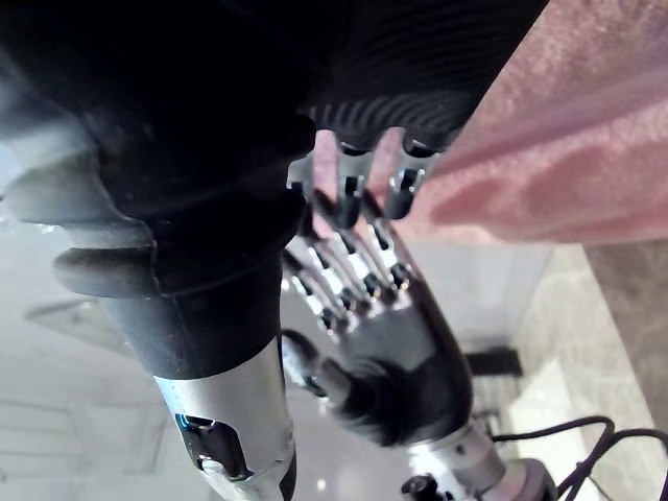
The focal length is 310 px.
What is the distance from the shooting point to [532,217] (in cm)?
24.2

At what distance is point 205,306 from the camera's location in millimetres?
62

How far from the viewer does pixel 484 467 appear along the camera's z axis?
22.6 centimetres

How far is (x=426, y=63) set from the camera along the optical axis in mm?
69

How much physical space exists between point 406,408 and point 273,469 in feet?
0.478

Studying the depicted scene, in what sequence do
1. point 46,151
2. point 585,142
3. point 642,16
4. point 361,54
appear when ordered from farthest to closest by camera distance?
point 585,142, point 642,16, point 361,54, point 46,151

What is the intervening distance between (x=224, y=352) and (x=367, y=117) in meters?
0.071

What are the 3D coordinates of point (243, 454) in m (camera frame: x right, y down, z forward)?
(-0.023, 0.055, 0.090)

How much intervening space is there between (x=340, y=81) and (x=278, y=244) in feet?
0.130

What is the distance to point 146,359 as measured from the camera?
2.76 inches

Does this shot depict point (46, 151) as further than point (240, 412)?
No

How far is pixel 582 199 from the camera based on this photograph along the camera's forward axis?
226 mm

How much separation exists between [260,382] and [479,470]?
22.5 cm

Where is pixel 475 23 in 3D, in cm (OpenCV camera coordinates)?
(2.9, -4.7, 6.1)

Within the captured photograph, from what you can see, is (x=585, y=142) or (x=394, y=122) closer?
(x=394, y=122)

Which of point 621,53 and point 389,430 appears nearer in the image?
point 621,53

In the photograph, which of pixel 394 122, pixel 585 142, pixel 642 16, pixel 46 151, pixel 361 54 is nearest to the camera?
pixel 46 151

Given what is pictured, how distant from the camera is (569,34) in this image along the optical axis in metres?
0.133

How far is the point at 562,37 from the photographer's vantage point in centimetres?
13.4

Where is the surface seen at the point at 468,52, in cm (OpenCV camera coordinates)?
(3.1, -4.5, 6.7)

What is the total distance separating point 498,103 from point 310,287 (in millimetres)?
161

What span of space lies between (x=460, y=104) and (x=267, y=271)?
0.067m

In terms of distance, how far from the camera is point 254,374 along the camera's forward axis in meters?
0.080
